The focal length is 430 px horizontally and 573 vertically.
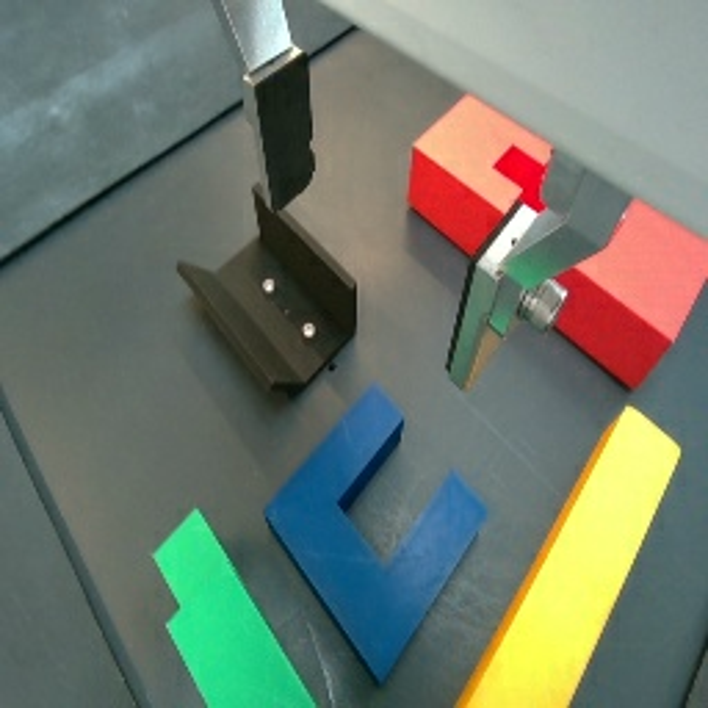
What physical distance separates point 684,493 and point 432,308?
8.12 inches

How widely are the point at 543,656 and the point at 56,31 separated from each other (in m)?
0.547

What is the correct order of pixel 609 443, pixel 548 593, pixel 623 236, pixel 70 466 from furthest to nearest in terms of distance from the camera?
pixel 623 236 → pixel 70 466 → pixel 609 443 → pixel 548 593

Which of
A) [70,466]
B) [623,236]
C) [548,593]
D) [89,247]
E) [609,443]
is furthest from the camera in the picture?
[89,247]

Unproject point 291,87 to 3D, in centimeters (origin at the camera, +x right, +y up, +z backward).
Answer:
(-1.9, 6.9, -14.8)

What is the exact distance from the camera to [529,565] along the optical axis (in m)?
0.281

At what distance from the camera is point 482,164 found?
36.9cm

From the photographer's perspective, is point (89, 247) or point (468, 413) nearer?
point (468, 413)

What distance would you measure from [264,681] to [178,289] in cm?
27.8

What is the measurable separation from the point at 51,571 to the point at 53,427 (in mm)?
93

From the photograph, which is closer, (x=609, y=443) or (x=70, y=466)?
(x=609, y=443)

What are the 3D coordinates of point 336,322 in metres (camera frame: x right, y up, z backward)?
(-0.008, 0.019, -0.357)

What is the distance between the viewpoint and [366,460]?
28.0 centimetres

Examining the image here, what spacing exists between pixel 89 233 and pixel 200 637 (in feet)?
1.133

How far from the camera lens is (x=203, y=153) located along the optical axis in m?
0.462

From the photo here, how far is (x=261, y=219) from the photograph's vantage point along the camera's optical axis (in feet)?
1.239

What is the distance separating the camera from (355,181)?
0.441m

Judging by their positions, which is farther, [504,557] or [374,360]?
[374,360]

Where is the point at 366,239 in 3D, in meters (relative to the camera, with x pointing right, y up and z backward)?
(0.019, 0.081, -0.406)

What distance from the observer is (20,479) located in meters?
0.294

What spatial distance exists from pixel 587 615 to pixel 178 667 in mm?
236

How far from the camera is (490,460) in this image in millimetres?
312

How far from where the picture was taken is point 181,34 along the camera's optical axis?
46.0 cm
